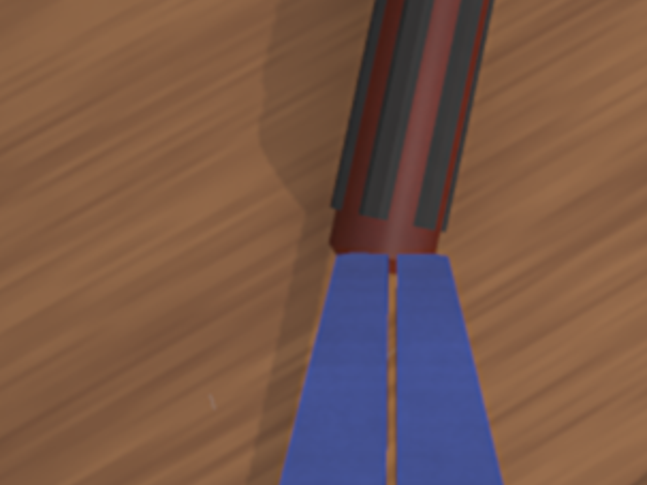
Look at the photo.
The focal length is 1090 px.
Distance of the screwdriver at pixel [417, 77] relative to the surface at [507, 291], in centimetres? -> As the crow flies, the surface at [507, 291] to the screwdriver at pixel [417, 77] is 5.4 cm.
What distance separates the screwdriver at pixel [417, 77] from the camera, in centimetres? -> From where the picture was taken, the screwdriver at pixel [417, 77] is about 20.8 cm away.
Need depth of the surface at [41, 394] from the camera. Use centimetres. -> The surface at [41, 394] appears at a camera distance of 23.2 cm.
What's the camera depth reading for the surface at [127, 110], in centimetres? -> The distance between the camera and the surface at [127, 110] comes out to 22.9 cm.
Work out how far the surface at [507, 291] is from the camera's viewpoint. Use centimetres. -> The distance from the camera to the surface at [507, 291] is 23.4 cm.
